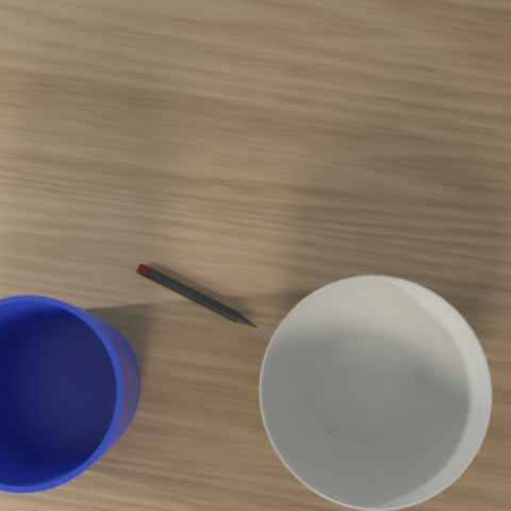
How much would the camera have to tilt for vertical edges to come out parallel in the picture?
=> 83°
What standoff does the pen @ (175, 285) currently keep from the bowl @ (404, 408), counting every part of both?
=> 3.4 cm
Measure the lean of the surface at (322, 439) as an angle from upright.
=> 50°
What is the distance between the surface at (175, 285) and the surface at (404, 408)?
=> 20.4 cm
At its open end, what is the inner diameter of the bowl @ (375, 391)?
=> 16.1 cm
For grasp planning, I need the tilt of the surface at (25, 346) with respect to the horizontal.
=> 0°
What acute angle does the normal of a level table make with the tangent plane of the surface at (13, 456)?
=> 2°
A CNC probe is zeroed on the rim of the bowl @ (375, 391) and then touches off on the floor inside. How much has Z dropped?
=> 7.0 cm
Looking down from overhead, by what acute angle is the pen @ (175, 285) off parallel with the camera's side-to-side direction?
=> 27°
